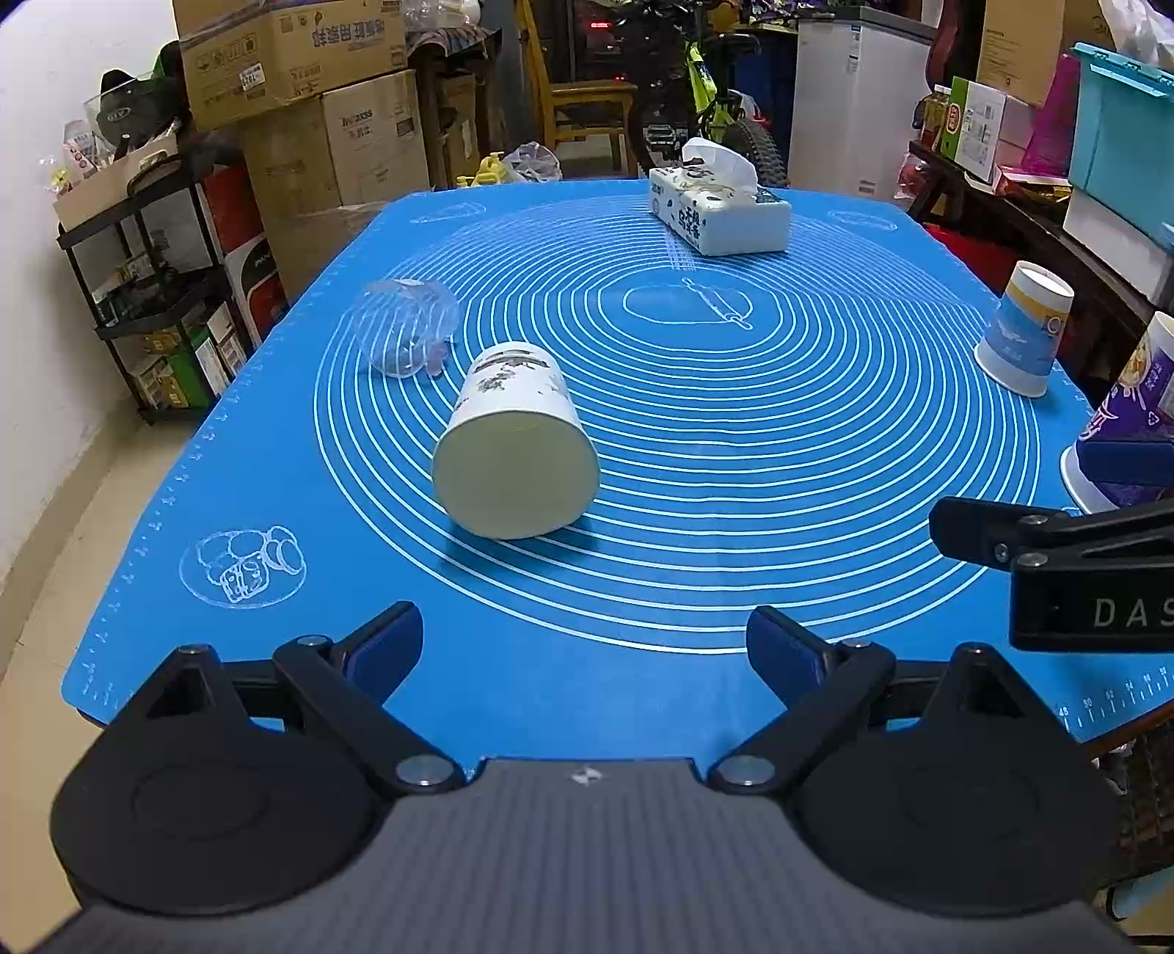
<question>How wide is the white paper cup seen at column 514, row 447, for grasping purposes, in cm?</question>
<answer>Approximately 6.2 cm.</answer>
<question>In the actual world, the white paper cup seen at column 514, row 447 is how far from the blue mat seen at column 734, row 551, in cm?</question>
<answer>Approximately 10.2 cm.</answer>
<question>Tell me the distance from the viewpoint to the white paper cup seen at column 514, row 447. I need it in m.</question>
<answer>Approximately 0.204 m.</answer>
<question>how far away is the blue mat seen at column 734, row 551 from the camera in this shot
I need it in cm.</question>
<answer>Approximately 22.7 cm.</answer>
